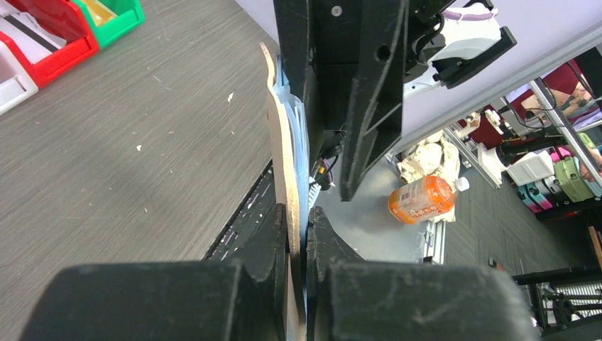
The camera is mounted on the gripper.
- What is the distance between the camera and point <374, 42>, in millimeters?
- 160 mm
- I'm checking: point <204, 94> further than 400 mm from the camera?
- yes
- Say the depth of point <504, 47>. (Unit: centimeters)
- 43.4 cm
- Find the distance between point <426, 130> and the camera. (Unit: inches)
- 34.4 in
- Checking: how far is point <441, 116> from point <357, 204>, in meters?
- 0.345 m
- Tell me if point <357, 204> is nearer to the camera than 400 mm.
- no
